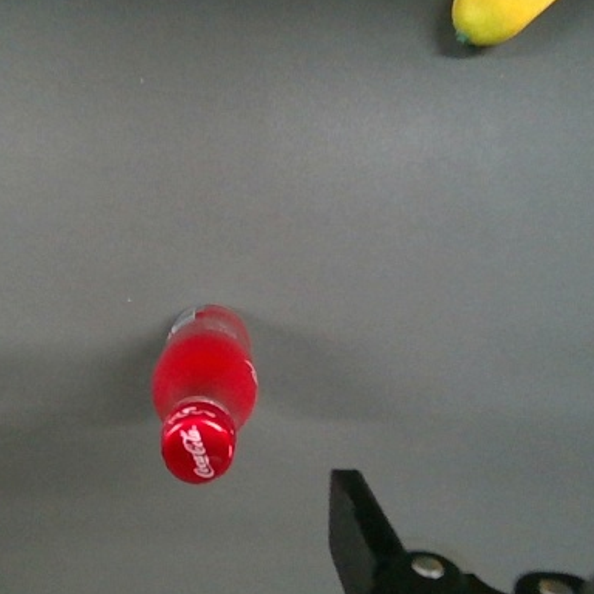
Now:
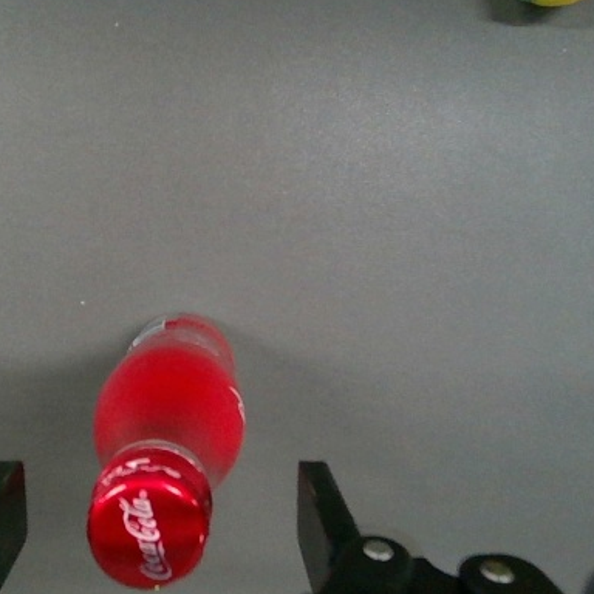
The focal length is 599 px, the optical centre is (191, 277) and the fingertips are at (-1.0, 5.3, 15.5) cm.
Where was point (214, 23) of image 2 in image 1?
[218, 74]
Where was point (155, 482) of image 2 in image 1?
[200, 420]
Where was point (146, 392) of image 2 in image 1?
[187, 367]
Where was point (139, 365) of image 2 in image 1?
[181, 349]
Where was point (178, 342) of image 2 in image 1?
[207, 330]
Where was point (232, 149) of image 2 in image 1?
[239, 172]
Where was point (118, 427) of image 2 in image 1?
[171, 390]
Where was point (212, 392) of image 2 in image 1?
[234, 365]
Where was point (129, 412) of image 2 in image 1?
[177, 380]
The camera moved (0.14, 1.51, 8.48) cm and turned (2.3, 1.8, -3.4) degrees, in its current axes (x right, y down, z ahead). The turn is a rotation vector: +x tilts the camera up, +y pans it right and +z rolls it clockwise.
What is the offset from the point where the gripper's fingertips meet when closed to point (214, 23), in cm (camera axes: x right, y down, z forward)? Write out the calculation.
Match in image 1: (218, 74)
Lens distortion: small
Corrected for the turn = (218, 74) rotated by (-2.3, -1.8, 3.4) degrees = (210, 102)
Parallax in y = 102 - 23 = 79 px
Pixels from centre = 102 - 277 = -175 px
Depth = (focal length · move down - pixels from centre · move ahead) / parallax = (599 · 1.51 - (-175) · 8.48) / 79 = (904.49 - (-1484)) / 79 = 2388.49 / 79 = 30.2 cm
Right of the camera = (x - centre x) · depth / focal length = (214 - 191) · 30.2 / 599 = 1.2 cm
Down from the camera = (y - centre y) · depth / focal length = (23 - 277) · 30.2 / 599 = -12.8 cm
From the fingertips = (right, down, depth) - fingertips = (1.2, -12.8, 30.2) - (-1.0, 5.3, 15.5) = (2.2, -18.1, 14.7) cm
Would closing now pinch that exact spot? no
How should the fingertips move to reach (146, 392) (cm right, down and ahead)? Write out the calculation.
Match in image 1: (187, 367)
Lens distortion: small, but the point shifts too little to triangulate reliably
Depth by eye ≈ 17.4 cm
Right of the camera = (x - centre x) · depth / focal length = (146 - 191) · 17.4 / 599 = -1.3 cm
Down from the camera = (y - centre y) · depth / focal length = (392 - 277) · 17.4 / 599 = 3.3 cm
From the fingertips = (right, down, depth) - fingertips = (-1.3, 3.3, 17.4) - (-1.0, 5.3, 15.5) = (-0.3, -2.0, 1.9) cm
Would closing now pinch that exact spot? no
